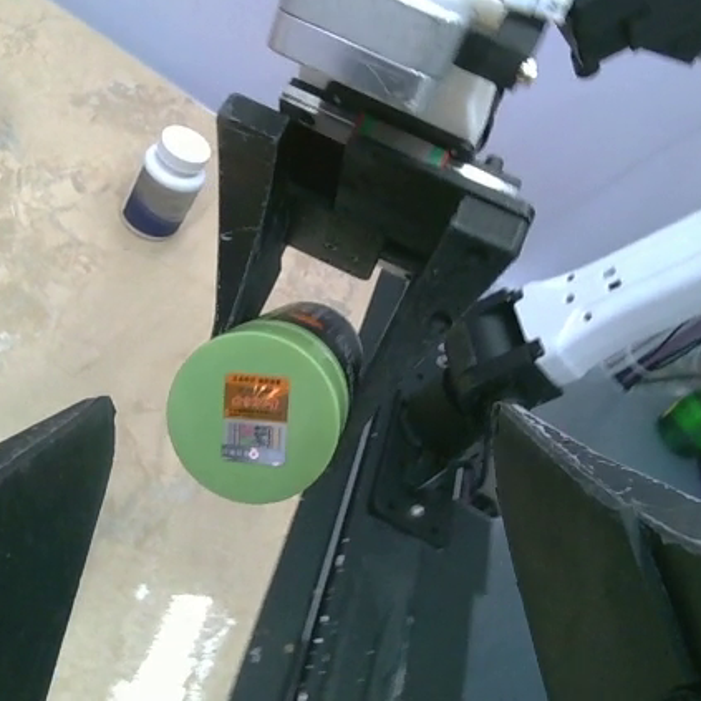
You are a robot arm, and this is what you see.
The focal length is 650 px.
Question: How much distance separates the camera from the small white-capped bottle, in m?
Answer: Roughly 0.489 m.

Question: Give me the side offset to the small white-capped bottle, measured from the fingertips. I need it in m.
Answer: Left: 0.114 m.

